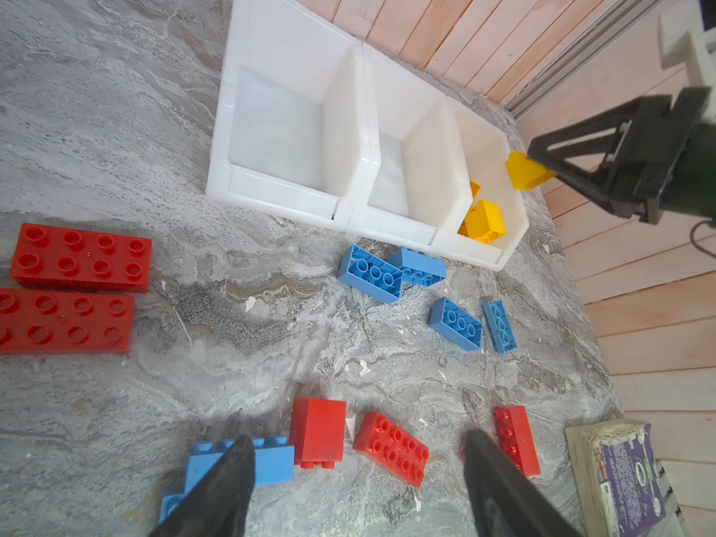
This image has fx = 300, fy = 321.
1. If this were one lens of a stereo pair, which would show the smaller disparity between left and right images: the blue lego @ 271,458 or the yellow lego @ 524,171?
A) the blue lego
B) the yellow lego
B
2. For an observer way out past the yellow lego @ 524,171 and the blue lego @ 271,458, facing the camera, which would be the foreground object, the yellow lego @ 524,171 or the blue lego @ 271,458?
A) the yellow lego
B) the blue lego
A
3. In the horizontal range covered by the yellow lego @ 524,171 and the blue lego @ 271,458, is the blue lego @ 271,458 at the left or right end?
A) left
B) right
A
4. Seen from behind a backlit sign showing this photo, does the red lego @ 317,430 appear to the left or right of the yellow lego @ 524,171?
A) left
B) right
B
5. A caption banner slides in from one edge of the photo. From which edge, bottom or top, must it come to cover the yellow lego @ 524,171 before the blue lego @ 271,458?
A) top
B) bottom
A
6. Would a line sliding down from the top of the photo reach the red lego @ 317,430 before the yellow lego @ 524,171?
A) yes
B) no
B
